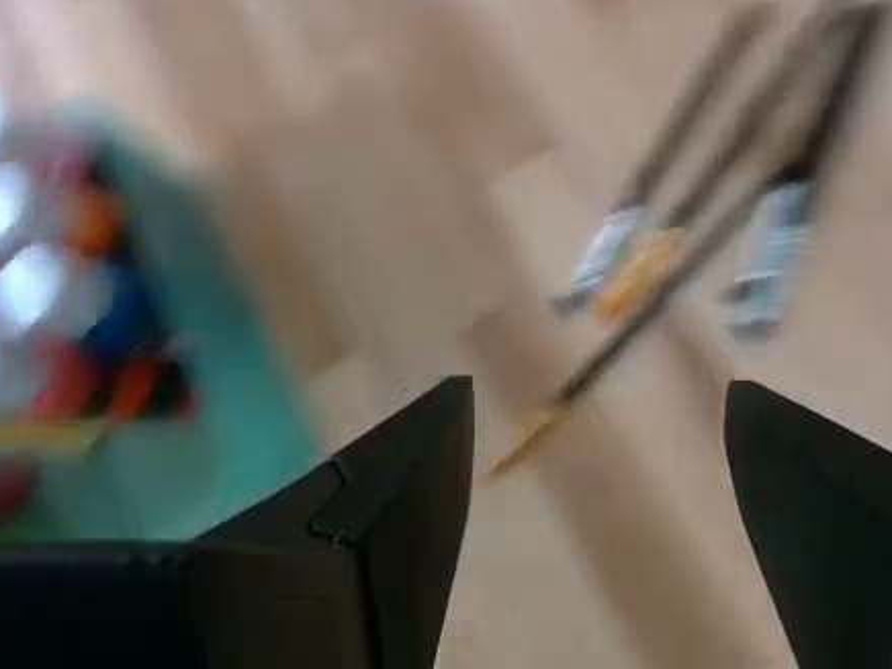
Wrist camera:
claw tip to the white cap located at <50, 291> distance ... 8.3 inches
